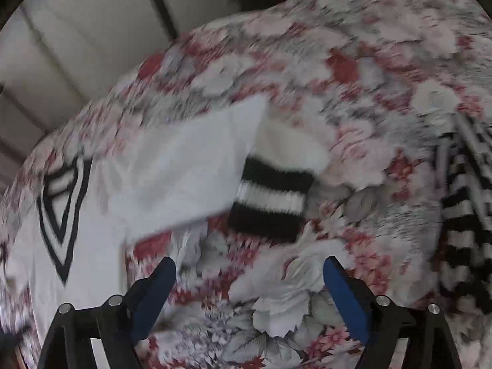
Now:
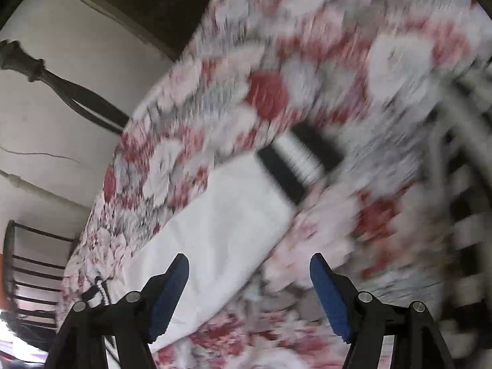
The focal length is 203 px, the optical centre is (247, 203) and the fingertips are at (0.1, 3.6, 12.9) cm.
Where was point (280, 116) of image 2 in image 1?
[348, 84]
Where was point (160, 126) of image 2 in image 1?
[236, 43]
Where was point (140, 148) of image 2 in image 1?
[203, 50]
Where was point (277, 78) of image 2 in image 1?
[353, 62]
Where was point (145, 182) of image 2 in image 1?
[197, 77]
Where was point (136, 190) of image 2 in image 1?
[183, 79]
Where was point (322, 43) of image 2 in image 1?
[391, 61]
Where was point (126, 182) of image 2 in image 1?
[174, 69]
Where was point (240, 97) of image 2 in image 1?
[320, 58]
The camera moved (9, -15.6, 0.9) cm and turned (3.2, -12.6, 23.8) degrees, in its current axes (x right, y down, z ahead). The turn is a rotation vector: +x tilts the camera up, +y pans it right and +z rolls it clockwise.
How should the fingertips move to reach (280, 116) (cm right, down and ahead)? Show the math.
Same point in image 1: (348, 84)
Lens distortion: too large to triangulate
Depth by eye ≈ 19.5 cm
Right of the camera ≈ 3.4 cm
Down from the camera ≈ -9.0 cm
From the fingertips = (right, down, depth) - fingertips = (3.4, -9.0, 19.5) - (0.1, 3.6, 12.9) = (3.3, -12.6, 6.6) cm
Would the fingertips close on that exact spot? no
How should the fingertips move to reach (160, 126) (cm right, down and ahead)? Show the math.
Same point in image 1: (236, 43)
Lens distortion: too large to triangulate
Depth by eye ≈ 27.9 cm
Right of the camera ≈ -13.7 cm
Down from the camera ≈ -11.9 cm
From the fingertips = (right, down, depth) - fingertips = (-13.7, -11.9, 27.9) - (0.1, 3.6, 12.9) = (-13.8, -15.5, 15.0) cm
Would the fingertips close on that exact spot? no
